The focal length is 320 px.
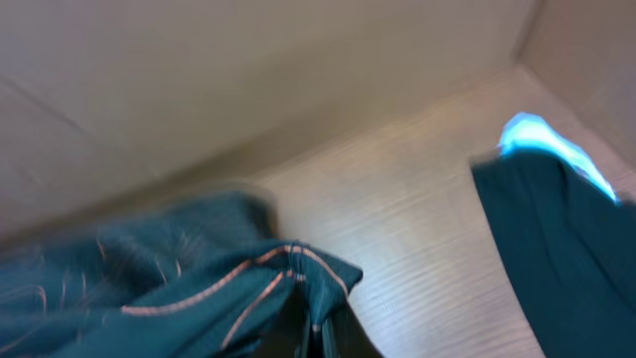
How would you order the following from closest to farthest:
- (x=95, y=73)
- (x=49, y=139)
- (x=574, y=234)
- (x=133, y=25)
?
(x=133, y=25) → (x=95, y=73) → (x=49, y=139) → (x=574, y=234)

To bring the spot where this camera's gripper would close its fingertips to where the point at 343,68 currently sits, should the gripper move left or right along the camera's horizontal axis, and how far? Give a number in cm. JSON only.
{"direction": "right", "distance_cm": 4.0}

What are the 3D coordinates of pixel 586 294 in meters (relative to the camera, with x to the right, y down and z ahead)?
(0.353, 0.152, 0.414)

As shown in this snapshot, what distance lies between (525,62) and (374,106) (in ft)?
0.952

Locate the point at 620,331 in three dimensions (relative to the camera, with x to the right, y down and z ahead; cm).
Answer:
(37.4, 18.9, 39.3)

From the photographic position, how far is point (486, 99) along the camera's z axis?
0.586m

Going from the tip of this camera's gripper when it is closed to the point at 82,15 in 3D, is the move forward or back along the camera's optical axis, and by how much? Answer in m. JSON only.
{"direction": "forward", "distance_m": 0.189}

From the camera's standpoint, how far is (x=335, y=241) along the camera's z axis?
53.6cm

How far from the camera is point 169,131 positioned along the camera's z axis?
43.9cm

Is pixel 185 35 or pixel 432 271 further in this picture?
pixel 432 271

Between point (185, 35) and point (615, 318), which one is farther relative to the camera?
point (615, 318)

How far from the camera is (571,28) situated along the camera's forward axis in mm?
462

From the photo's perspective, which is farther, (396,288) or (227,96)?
(396,288)

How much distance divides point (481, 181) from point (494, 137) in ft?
0.297

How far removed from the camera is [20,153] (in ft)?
1.241

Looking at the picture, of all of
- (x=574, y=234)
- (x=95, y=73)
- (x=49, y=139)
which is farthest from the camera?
(x=574, y=234)

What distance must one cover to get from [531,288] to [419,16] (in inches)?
15.77

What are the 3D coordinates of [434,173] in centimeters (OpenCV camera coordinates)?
(20.4, -0.7, 54.9)

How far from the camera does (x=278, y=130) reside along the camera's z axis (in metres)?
0.522

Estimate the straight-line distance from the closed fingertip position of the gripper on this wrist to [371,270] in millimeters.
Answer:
432

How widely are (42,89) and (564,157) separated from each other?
26.78 inches

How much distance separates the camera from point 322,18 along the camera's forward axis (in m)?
0.377

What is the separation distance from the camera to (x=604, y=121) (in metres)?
0.483

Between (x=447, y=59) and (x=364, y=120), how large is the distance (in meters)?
0.168

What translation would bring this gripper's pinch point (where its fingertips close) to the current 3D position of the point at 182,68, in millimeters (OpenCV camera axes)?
(-151, -159, 269)

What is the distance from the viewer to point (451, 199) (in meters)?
0.523

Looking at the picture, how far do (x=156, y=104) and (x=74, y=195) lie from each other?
212 mm
